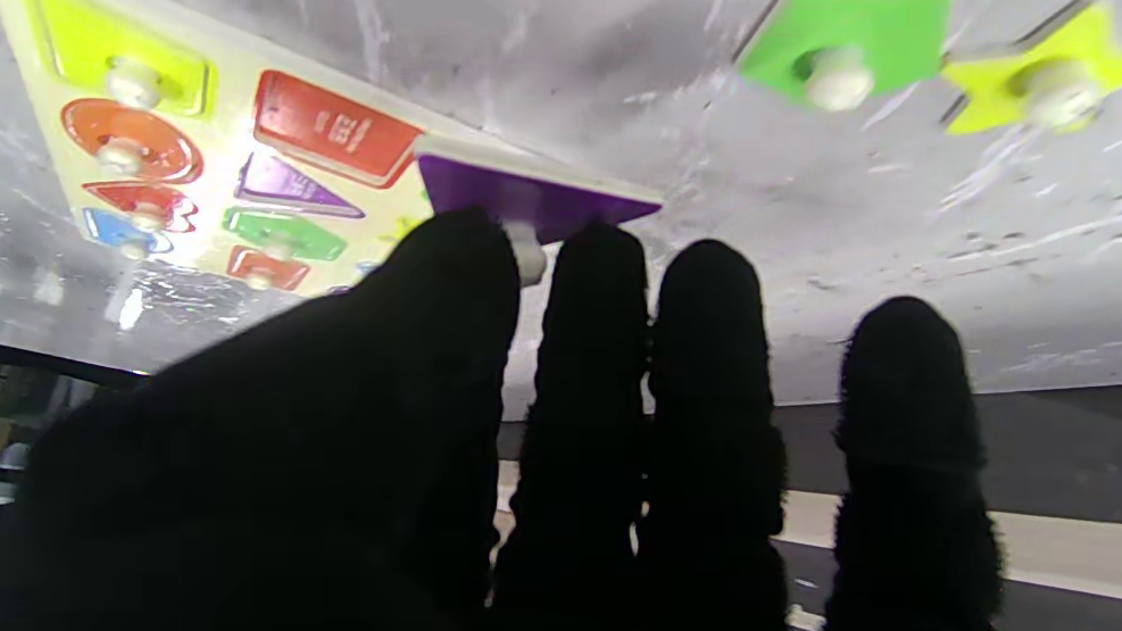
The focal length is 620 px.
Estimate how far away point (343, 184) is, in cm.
22.9
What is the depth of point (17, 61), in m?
0.187
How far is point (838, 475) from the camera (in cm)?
46.2
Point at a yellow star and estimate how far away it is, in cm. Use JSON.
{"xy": [1083, 48], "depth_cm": 13.0}
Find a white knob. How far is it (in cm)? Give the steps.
Location: (841, 80)
Edge pixels: (840, 48), (840, 110)
Span in the image = 110 − 48 = 62 px
Physical span ≈ 1.4 cm
Distance = focal length × physical span / span in the image = 620 × 1.4 / 62 = 14.0 cm
